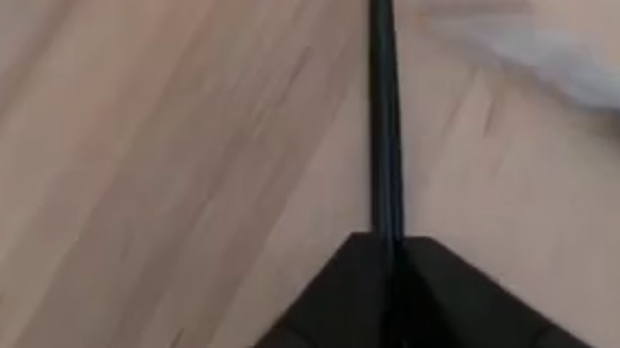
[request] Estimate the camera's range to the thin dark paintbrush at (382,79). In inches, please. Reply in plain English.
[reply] Maybe 4.0 inches.
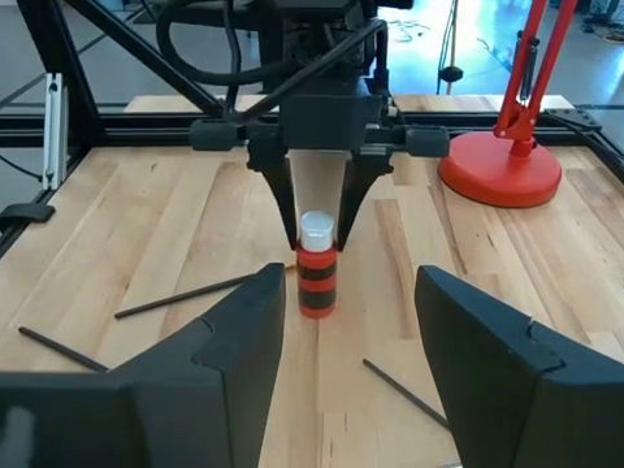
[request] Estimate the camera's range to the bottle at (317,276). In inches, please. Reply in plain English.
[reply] Maybe 13.3 inches.
